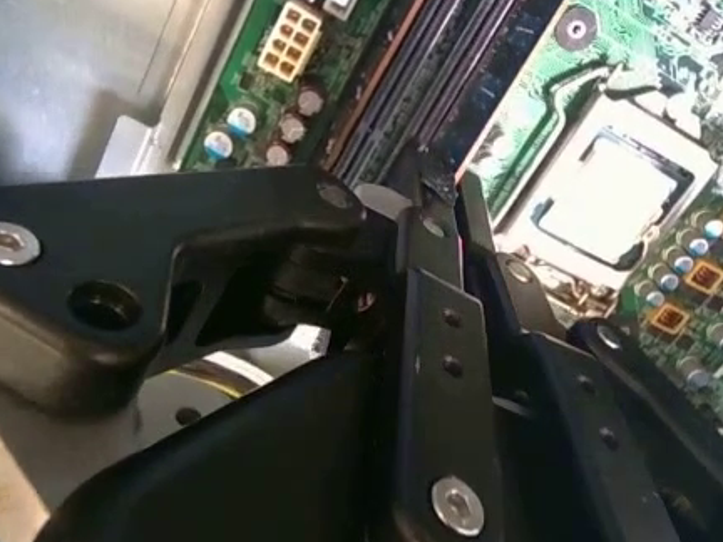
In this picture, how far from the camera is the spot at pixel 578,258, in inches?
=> About 8.2 inches from the camera.
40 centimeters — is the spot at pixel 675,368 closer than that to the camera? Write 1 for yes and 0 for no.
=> 1
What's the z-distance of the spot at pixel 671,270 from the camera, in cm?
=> About 20.9 centimeters from the camera.
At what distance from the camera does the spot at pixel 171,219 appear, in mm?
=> About 88 millimeters.
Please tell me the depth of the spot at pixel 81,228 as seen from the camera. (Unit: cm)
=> Around 7.9 centimeters.
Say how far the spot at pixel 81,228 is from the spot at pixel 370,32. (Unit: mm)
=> About 116 millimeters, straight-line.
